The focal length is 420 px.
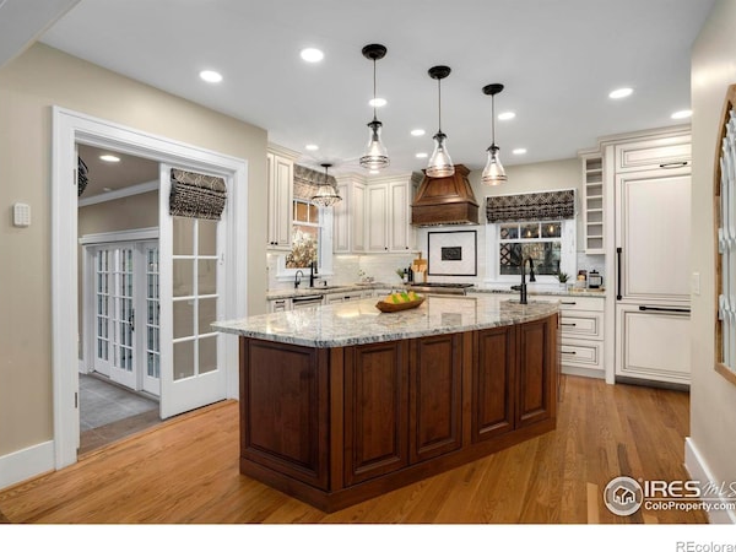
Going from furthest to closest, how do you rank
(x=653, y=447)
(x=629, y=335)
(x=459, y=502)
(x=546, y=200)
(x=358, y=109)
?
(x=546, y=200)
(x=629, y=335)
(x=358, y=109)
(x=653, y=447)
(x=459, y=502)

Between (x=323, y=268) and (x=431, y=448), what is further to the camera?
(x=323, y=268)

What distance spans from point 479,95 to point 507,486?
2738mm

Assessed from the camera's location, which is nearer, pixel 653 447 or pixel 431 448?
pixel 431 448

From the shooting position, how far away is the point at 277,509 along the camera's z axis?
2.09 metres

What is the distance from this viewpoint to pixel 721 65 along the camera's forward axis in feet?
6.50

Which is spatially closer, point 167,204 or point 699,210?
point 699,210

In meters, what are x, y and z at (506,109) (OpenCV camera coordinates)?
(1.17, -1.41, 3.58)

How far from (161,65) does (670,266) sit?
180 inches

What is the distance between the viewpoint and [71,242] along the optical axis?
2552 mm

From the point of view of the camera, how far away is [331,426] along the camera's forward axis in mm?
2050

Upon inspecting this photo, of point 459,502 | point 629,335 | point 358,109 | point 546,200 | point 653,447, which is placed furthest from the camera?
point 546,200

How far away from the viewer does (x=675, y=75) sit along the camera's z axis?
2.97 meters

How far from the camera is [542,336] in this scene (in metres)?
3.00

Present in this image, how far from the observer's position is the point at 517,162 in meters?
5.30

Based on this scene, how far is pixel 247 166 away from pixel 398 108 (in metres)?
1.43

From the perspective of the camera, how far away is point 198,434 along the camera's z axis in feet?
9.91

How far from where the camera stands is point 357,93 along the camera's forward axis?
3229 mm

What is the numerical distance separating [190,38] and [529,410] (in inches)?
126

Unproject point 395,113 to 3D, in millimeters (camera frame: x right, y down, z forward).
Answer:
(239, -1424, 3674)

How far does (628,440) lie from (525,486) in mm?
1115

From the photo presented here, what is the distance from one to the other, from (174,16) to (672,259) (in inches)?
175

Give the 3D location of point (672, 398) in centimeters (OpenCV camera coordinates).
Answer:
(280, 112, 389)
